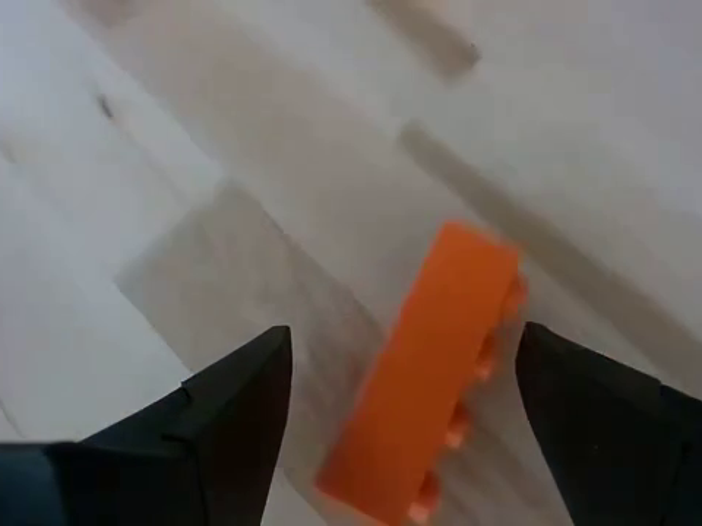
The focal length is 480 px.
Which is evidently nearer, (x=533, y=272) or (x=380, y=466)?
(x=380, y=466)

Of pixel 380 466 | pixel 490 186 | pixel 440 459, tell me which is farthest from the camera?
pixel 490 186

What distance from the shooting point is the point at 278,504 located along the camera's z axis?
125mm

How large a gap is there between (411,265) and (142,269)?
8.3 centimetres

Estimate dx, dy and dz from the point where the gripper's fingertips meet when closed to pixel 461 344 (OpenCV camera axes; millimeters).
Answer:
(14, -1, 2)

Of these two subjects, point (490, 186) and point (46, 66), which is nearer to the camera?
point (490, 186)

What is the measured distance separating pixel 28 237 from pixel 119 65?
0.228ft

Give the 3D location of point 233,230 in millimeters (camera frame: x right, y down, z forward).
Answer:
(-37, -10, 150)

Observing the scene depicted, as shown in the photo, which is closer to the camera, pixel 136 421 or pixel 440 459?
pixel 136 421

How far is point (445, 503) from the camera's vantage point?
0.123 meters

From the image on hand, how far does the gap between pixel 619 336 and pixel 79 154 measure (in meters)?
0.181

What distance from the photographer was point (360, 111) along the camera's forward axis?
162mm

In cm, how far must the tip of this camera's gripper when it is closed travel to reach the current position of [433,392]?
1.2

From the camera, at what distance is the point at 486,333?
112 millimetres

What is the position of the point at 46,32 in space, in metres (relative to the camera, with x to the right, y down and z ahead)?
(-0.115, -0.087, 0.179)

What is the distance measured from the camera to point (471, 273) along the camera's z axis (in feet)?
0.382

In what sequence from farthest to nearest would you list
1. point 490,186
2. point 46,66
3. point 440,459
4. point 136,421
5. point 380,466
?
point 46,66
point 490,186
point 440,459
point 380,466
point 136,421

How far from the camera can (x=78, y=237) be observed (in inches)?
5.98

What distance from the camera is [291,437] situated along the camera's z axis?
0.427 ft

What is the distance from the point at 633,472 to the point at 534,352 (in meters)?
0.031

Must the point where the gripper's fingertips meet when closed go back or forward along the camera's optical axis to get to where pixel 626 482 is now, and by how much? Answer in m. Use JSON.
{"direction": "back", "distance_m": 0.041}

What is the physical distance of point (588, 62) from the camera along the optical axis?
16.4 centimetres

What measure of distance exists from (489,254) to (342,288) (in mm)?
46

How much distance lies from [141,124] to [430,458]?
141mm

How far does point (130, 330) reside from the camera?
5.57 inches

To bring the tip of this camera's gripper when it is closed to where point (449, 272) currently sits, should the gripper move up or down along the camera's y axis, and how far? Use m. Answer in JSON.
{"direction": "up", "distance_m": 0.018}

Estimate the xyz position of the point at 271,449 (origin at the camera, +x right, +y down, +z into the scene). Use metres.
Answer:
(-0.015, 0.035, 0.089)
